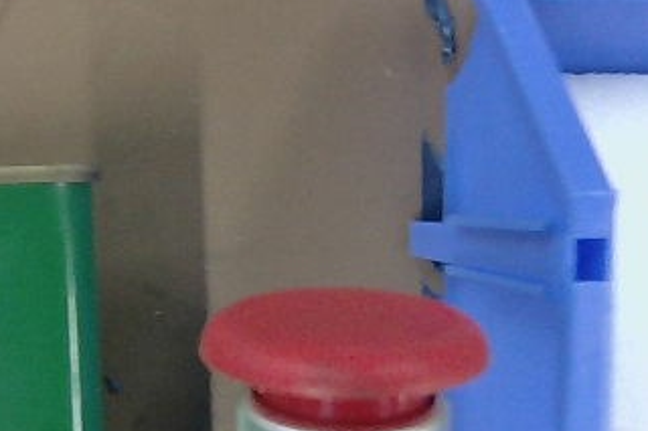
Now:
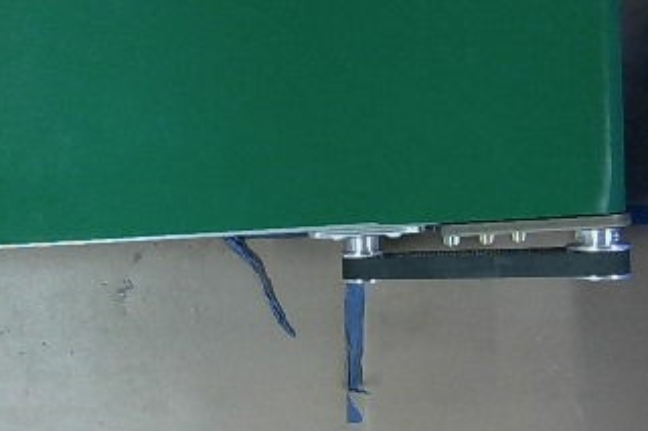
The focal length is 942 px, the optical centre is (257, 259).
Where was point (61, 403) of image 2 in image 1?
out of view
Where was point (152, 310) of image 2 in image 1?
out of view
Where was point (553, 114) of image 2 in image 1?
out of view
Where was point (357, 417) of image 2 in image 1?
out of view
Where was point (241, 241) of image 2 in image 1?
out of view
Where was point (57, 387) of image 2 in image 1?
out of view
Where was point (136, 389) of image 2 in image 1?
out of view
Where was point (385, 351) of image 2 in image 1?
out of view
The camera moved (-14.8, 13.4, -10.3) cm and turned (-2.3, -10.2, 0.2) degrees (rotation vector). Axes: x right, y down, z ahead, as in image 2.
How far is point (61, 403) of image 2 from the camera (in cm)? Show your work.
In image 1: out of view, so can't triangulate
Depth by eye ≈ 49.4 cm
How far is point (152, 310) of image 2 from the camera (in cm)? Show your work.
In image 1: out of view, so can't triangulate
Depth by eye ≈ 48.6 cm
